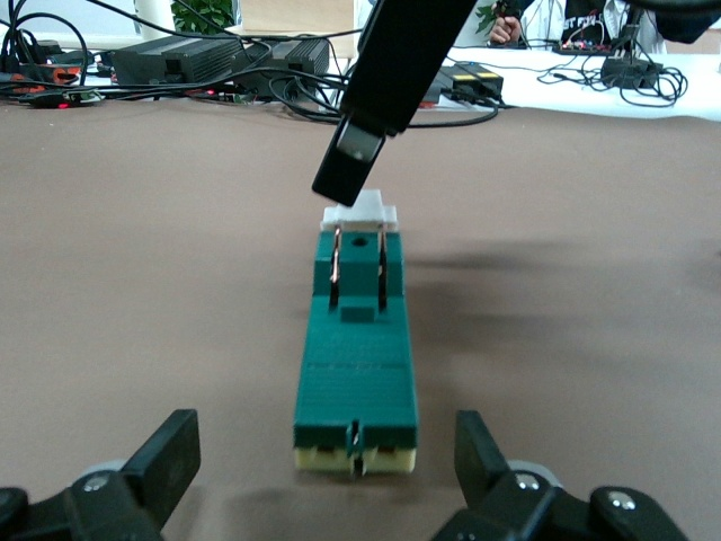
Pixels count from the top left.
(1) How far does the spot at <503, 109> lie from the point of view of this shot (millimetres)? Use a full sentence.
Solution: From the lens, the spot at <503, 109> is about 601mm away.
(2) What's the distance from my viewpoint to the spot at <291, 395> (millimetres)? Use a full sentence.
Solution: Seen from the camera, the spot at <291, 395> lies at a depth of 195mm.
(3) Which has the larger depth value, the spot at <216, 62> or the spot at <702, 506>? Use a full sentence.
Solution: Of the pair the spot at <216, 62> and the spot at <702, 506>, the one farther out is the spot at <216, 62>.
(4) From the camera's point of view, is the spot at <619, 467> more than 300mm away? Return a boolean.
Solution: false
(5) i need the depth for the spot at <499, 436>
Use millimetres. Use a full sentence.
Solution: The z-distance from the camera to the spot at <499, 436> is 179mm.
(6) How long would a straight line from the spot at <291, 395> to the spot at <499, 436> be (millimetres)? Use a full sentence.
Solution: Measured point to point, the spot at <291, 395> and the spot at <499, 436> are 91mm apart.
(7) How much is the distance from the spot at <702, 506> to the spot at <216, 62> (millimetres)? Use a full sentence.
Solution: As the crow flies, the spot at <702, 506> to the spot at <216, 62> is 740mm.
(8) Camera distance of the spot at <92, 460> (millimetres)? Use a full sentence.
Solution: Seen from the camera, the spot at <92, 460> lies at a depth of 167mm.
